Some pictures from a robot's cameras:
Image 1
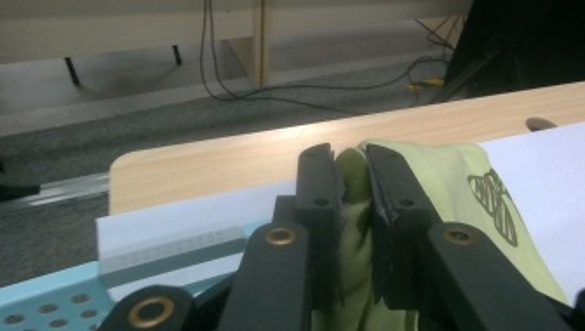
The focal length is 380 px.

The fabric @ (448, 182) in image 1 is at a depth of 0.5 feet.
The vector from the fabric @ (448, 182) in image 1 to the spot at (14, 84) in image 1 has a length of 5.8 feet.
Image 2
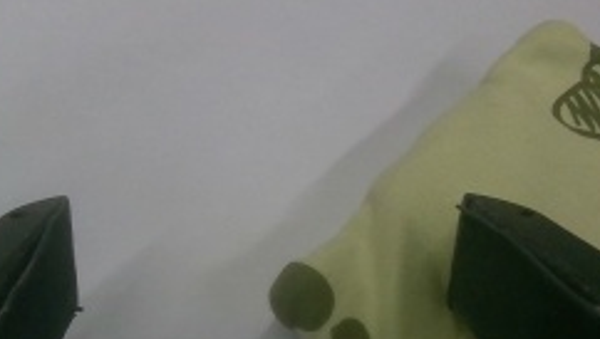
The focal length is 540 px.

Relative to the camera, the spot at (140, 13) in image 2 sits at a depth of 0.5 feet.
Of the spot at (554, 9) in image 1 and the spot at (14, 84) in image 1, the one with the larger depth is the spot at (14, 84) in image 1.
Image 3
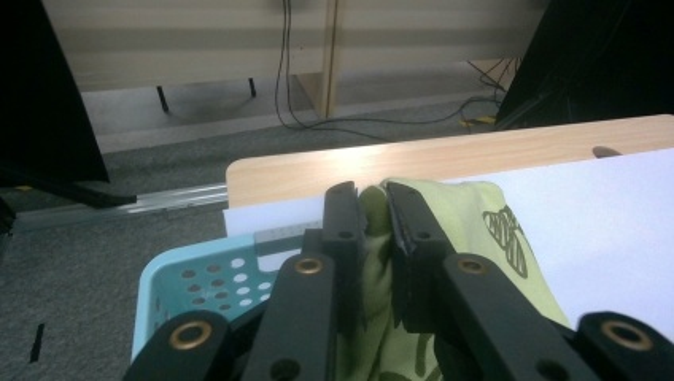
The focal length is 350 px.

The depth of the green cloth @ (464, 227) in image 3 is 0.4 feet.
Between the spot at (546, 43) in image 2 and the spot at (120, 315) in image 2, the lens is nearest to the spot at (120, 315) in image 2.
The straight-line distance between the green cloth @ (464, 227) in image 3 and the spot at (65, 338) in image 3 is 3.6 feet.
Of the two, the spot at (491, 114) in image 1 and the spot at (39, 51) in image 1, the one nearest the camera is the spot at (491, 114) in image 1.
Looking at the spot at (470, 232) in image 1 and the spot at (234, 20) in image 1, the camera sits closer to the spot at (470, 232) in image 1.
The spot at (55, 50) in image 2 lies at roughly 0.5 feet from the camera.
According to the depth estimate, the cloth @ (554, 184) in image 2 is 0.4 feet from the camera.
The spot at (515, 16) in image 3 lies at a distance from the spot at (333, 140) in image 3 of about 3.3 feet.
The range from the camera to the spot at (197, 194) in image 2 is 0.4 feet.
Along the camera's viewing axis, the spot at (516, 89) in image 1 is 4.7 feet out.
